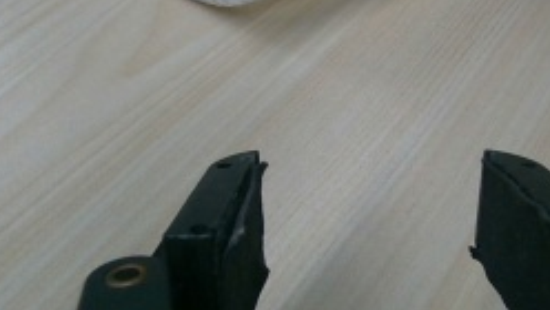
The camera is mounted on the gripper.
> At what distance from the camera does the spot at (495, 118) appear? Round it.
about 17 centimetres
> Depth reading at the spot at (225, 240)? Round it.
about 8 centimetres
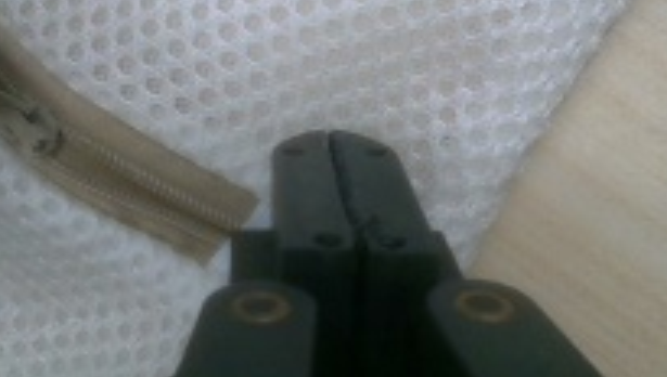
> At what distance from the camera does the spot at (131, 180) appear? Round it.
about 12 centimetres
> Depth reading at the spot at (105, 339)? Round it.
about 11 centimetres
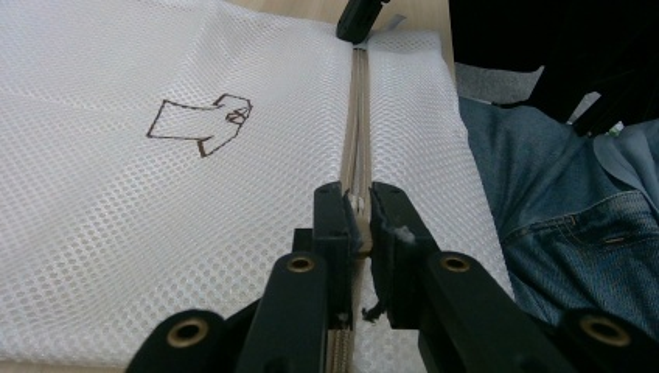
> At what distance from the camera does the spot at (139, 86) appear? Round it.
about 24 centimetres
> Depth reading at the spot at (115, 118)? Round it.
about 22 centimetres
